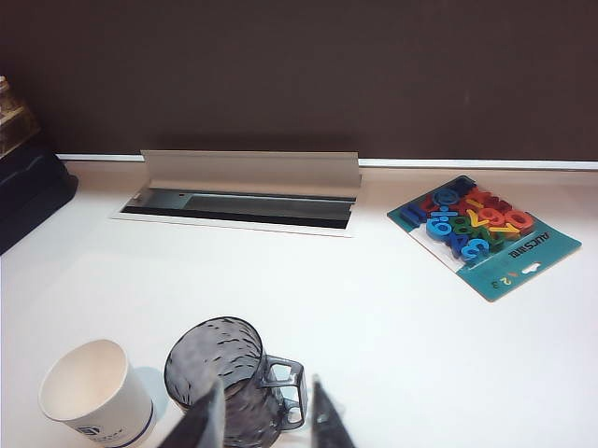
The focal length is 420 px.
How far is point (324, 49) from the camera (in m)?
0.532
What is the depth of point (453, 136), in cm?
56.6
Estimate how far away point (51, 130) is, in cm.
78.3
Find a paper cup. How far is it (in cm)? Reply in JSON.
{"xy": [92, 391], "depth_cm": 38.7}
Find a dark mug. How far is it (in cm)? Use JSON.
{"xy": [222, 347], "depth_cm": 37.6}
